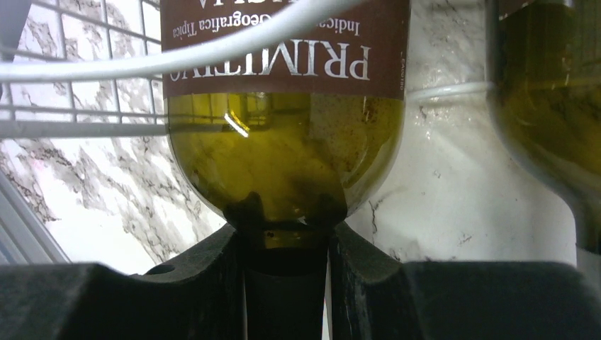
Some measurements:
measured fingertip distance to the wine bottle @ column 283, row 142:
2.7 inches.
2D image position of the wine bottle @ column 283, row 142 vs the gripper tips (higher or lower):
Higher.
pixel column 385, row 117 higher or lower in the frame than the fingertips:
Higher.
